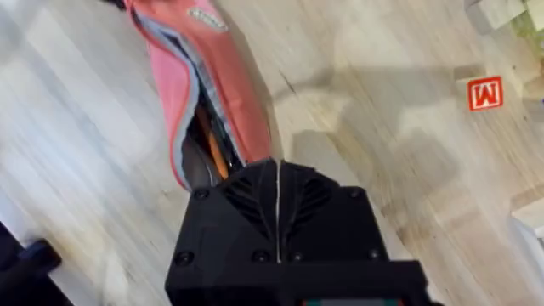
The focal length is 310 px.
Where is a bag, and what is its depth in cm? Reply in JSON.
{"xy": [214, 115], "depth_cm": 27.0}
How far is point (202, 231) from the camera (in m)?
0.142
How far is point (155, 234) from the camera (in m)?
0.413
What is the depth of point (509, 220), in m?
0.344
